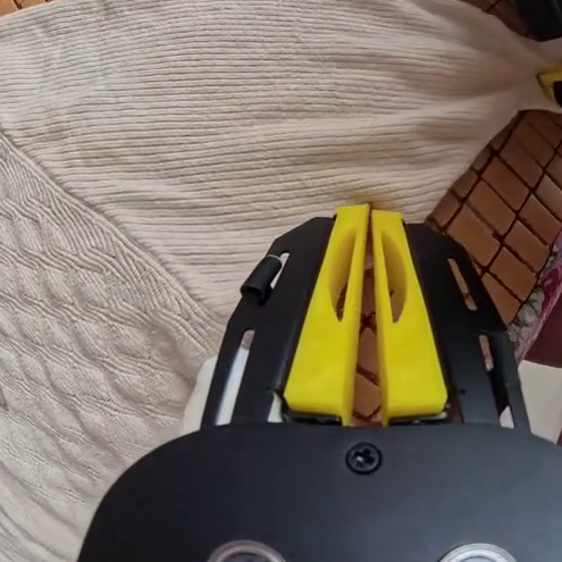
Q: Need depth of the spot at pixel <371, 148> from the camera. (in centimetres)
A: 17 cm
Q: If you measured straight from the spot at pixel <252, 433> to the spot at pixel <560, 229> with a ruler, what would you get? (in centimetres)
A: 26 cm
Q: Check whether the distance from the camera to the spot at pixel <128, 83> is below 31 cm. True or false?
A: true
